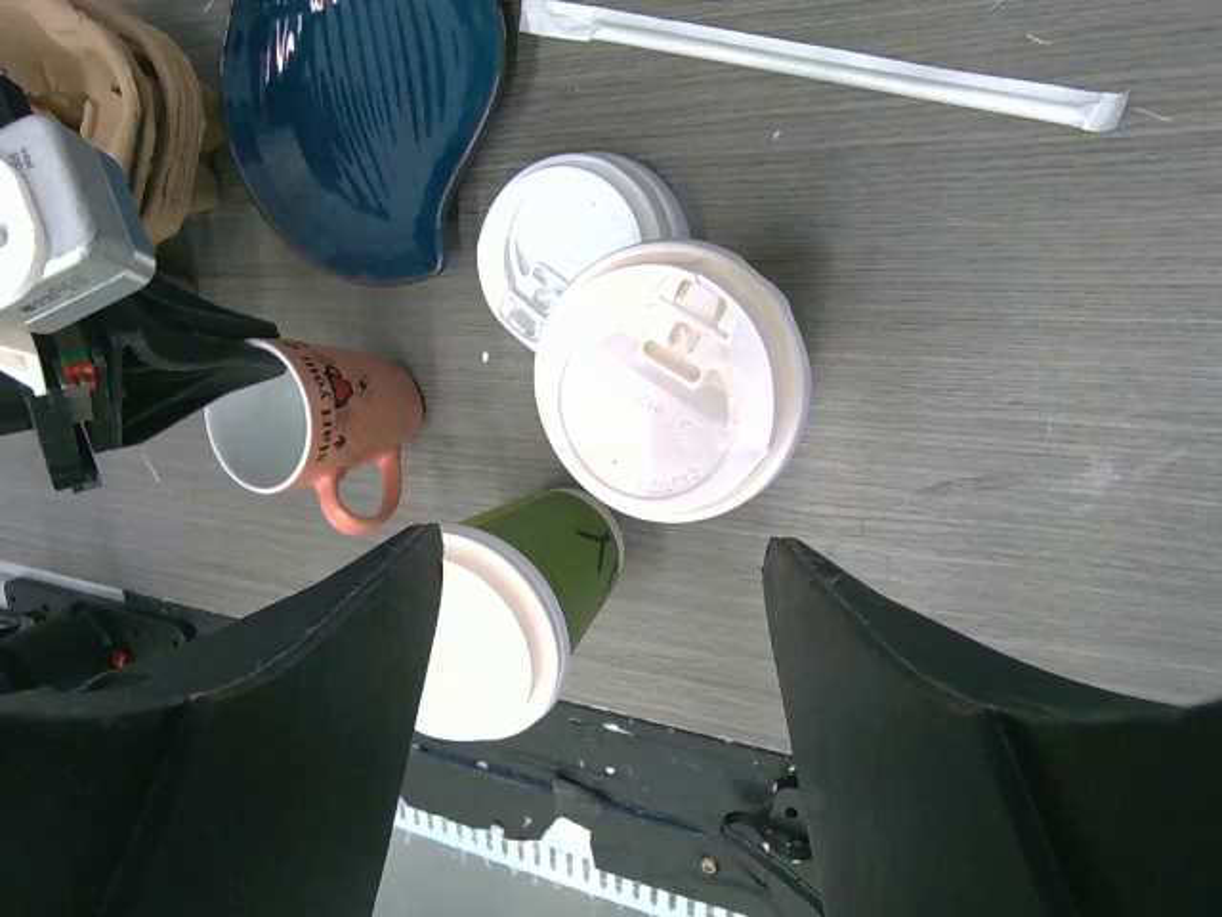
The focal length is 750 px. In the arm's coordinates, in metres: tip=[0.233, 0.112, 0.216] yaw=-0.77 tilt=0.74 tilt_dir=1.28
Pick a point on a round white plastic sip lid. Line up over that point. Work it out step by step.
Round white plastic sip lid: pixel (499, 663)
Going straight down, the gripper lands at: (715, 457)
Offset right in the picture ≈ -0.079 m
Offset up in the picture ≈ -0.086 m
Picture right, in the arm's axes = (cos(yaw), sin(yaw)) = (cos(-0.77), sin(-0.77)) = (0.718, -0.696)
Picture up, in the arm's axes = (-sin(yaw), cos(yaw)) = (0.696, 0.718)
Move = offset right × picture right + offset up × picture up = -0.079 × (0.718, -0.696) + (-0.086) × (0.696, 0.718) = (-0.117, -0.007) m
Target = tip + move = (0.233, 0.112) + (-0.117, -0.007) = (0.116, 0.105) m
Length of the move = √((-0.117)² + (-0.007)²) = 0.117 m
Lined up to begin with (within 0.02 m)? 0.117 ≥ 0.02, so no
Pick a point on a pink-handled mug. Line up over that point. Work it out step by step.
Pink-handled mug: pixel (340, 411)
Going straight down, the gripper lands at: (715, 457)
Offset right in the picture ≈ -0.183 m
Offset up in the picture ≈ -0.006 m (as if seen from straight overhead; perspective puts the point's pixel above the landing spot)
Picture right, in the arm's axes = (cos(yaw), sin(yaw)) = (cos(-0.77), sin(-0.77)) = (0.718, -0.696)
Picture up, in the arm's axes = (-sin(yaw), cos(yaw)) = (0.696, 0.718)
Move = offset right × picture right + offset up × picture up = -0.183 × (0.718, -0.696) + (-0.006) × (0.696, 0.718) = (-0.136, 0.123) m
Target = tip + move = (0.233, 0.112) + (-0.136, 0.123) = (0.097, 0.235) m
Length of the move = √((-0.136)² + 0.123²) = 0.183 m
Lined up to begin with (within 0.02 m)? 0.183 ≥ 0.02, so no
